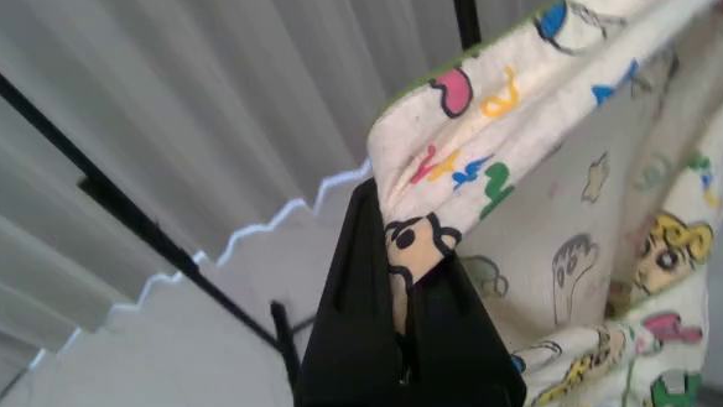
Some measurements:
For this image, determine the depth of the surface at (90, 139).
Options: 116 centimetres | 230 centimetres | 29 centimetres | 58 centimetres
=> 116 centimetres
Compute the norm of the vector from the surface at (209, 132) to the surface at (66, 203).
Options: 229 centimetres | 108 centimetres | 51 centimetres
=> 51 centimetres
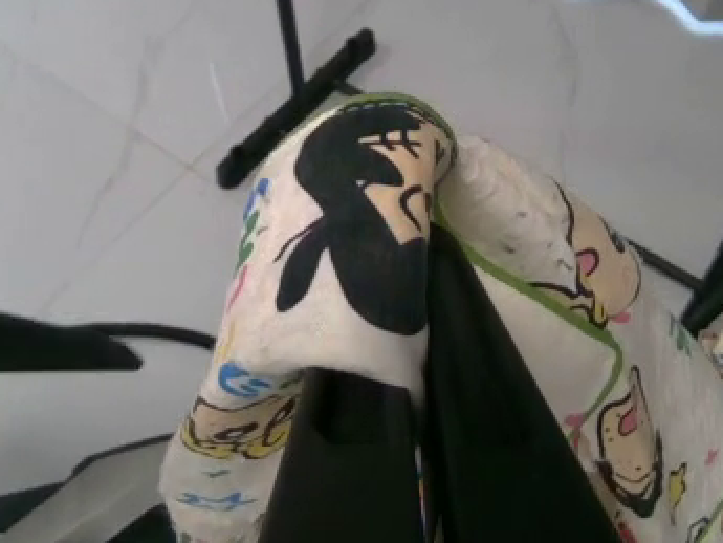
For this image, determine the depth of the surface at (369, 72).
Options: 258 centimetres | 123 centimetres
=> 123 centimetres
Compute the norm of the vector from the surface at (9, 254) to the surface at (369, 72).
Options: 69 centimetres | 17 centimetres | 35 centimetres
=> 69 centimetres
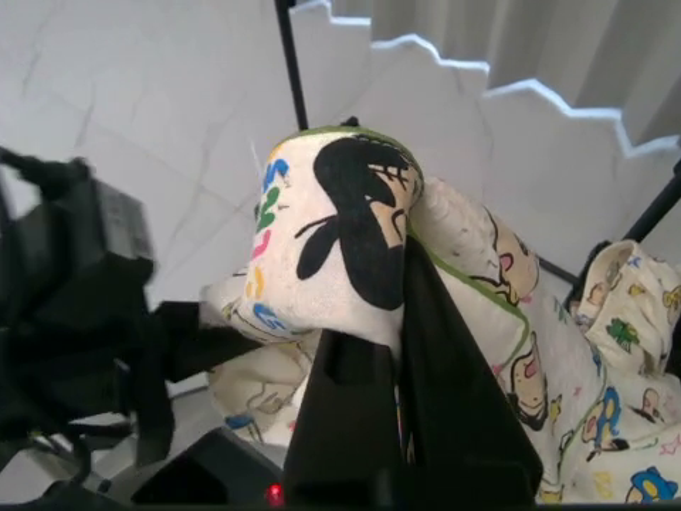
For this image, determine the depth of the surface at (534, 112).
Options: 60 centimetres | 128 centimetres
=> 128 centimetres
Compute the norm of the vector from the surface at (630, 30) to the surface at (552, 30).
Options: 19 centimetres | 9 centimetres
=> 19 centimetres
